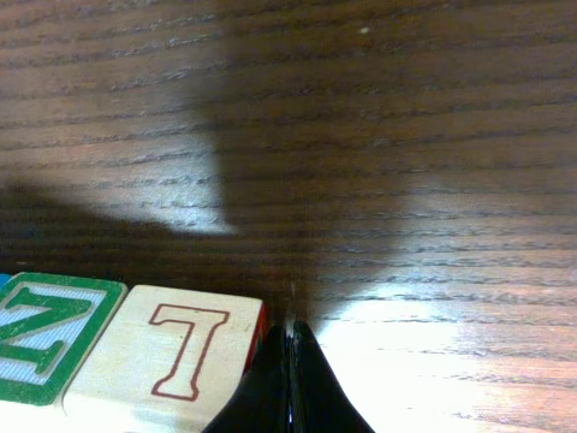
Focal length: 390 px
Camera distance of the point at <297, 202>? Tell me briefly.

About 8.1 centimeters from the camera.

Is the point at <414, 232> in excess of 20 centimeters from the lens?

No.

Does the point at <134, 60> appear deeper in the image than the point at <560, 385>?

No.

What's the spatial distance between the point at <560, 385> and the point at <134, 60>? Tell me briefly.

approx 11.9 centimeters

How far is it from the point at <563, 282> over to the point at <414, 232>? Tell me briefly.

Around 3.3 centimeters, point to point.

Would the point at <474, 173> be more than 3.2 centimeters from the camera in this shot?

Yes.

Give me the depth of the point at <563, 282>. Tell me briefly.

The point at <563, 282> sits about 8.2 centimeters away.

